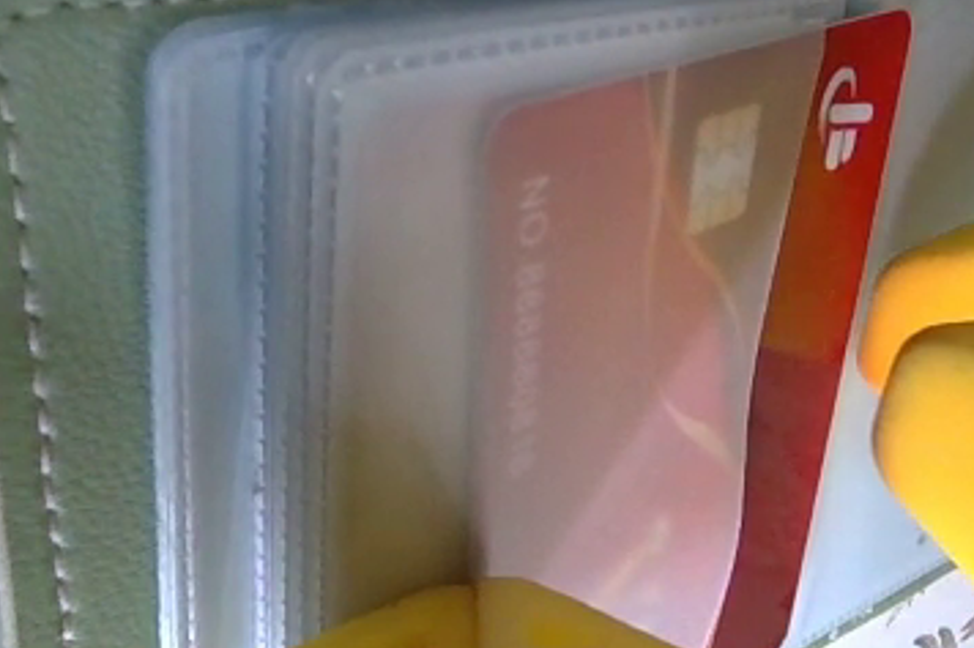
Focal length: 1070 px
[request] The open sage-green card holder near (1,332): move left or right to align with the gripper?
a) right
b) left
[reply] a)
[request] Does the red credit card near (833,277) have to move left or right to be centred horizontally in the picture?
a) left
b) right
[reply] a)
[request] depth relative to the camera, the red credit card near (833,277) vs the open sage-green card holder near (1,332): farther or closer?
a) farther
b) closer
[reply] a)
